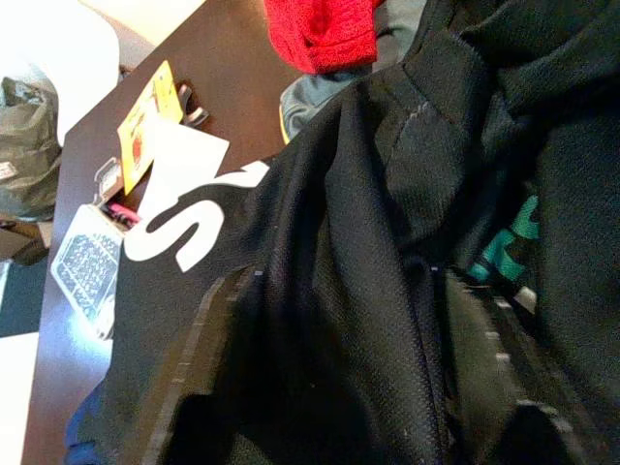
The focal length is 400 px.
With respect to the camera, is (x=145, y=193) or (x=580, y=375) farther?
(x=145, y=193)

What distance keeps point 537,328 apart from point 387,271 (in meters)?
0.035

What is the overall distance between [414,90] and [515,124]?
0.096 feet

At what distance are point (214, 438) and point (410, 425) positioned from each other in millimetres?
37

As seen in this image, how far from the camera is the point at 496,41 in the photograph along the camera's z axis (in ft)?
0.298

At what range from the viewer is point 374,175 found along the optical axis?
0.103m

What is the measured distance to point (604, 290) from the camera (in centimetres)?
8.3

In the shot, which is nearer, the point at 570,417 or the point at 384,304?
the point at 570,417

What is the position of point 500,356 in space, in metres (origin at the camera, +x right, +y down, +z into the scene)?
(0.035, 0.023, 0.072)

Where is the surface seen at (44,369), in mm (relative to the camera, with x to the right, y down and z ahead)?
(-323, 169, 474)

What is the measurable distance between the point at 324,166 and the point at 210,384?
2.74 inches

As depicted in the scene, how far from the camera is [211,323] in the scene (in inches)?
3.20

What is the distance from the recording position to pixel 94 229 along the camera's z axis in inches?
18.49

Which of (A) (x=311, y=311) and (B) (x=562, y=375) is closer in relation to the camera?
(B) (x=562, y=375)

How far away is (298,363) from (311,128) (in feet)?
0.225

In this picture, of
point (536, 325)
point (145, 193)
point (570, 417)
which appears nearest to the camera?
point (570, 417)

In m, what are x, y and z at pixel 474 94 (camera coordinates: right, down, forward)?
(0.039, -0.033, 0.093)

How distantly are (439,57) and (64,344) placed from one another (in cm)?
52.5

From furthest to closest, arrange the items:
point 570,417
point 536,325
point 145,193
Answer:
point 145,193 > point 536,325 > point 570,417

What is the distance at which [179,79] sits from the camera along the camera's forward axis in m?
0.525

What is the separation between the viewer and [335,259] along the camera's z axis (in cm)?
10.2

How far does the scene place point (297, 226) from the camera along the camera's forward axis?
109 mm

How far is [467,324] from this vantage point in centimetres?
8.7
